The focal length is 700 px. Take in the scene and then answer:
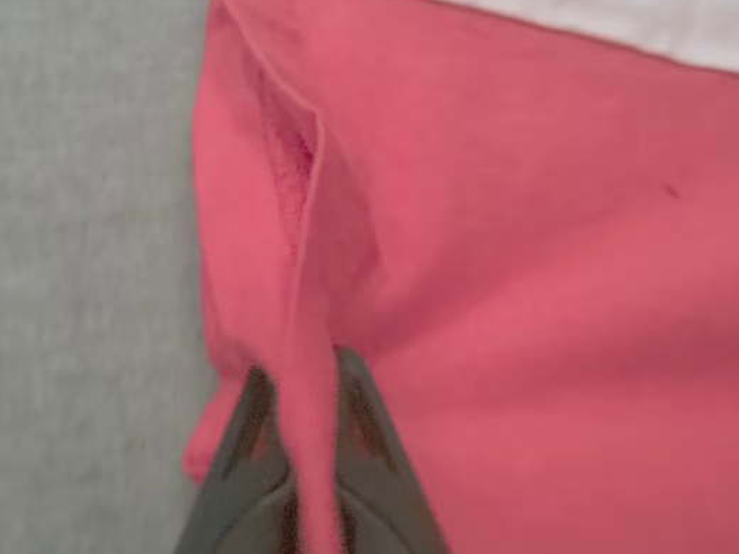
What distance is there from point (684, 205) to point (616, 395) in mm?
52

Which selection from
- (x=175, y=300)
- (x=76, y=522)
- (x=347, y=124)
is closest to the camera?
(x=76, y=522)

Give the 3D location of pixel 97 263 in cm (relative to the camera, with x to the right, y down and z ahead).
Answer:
(-4.7, -0.2, 11.8)

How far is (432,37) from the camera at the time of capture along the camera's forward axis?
0.532ft

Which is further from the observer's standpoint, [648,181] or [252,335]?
[648,181]

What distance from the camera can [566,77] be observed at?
0.17 metres

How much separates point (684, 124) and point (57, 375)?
14.5 centimetres

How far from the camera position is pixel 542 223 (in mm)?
138

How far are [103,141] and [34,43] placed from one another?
1.20 inches

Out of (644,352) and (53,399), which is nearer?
(53,399)

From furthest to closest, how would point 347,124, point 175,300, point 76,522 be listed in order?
point 347,124
point 175,300
point 76,522

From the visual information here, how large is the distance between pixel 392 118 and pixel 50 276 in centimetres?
7.5

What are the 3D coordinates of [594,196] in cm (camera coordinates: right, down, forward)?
(4.6, -1.6, 14.8)

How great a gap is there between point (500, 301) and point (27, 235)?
0.280ft

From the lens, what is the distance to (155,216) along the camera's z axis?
125mm

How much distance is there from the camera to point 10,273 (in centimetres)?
11.3

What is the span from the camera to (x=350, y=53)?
0.15 m

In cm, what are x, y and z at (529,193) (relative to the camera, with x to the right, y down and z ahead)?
(3.2, -1.6, 14.3)

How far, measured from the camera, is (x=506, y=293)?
0.13 metres

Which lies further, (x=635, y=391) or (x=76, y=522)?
(x=635, y=391)

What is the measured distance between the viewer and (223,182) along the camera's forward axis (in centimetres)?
12.5

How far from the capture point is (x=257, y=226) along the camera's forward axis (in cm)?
11.9

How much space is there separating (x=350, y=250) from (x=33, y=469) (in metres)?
0.06
